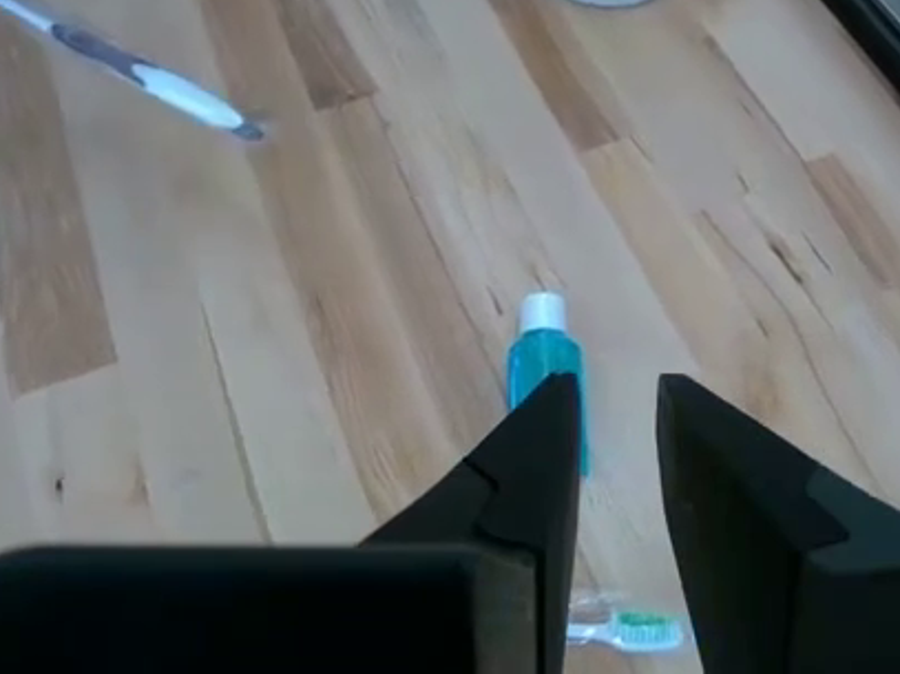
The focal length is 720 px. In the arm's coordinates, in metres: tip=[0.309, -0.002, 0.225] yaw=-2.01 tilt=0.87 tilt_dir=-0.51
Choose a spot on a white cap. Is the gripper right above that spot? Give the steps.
White cap: at (542, 308)
Where the gripper would land: (527, 583)
Offset right in the picture ~ 0.003 m
Offset up in the picture ~ 0.124 m
Picture right, in the arm's axes = (cos(yaw), sin(yaw)) = (cos(-2.01), sin(-2.01)) = (-0.425, -0.905)
Picture up, in the arm's axes = (-sin(yaw), cos(yaw)) = (0.905, -0.425)
Move = offset right * picture right + offset up * picture up = 0.003 * (-0.425, -0.905) + 0.124 * (0.905, -0.425) = (0.111, -0.055) m
Goal = tip + move = (0.309, -0.002) + (0.111, -0.055) = (0.420, -0.057) m
Length of the move = sqrt(0.111**2 + (-0.055)**2) = 0.124 m
Lined up (within 0.02 m)? 0.124 >= 0.02, so no
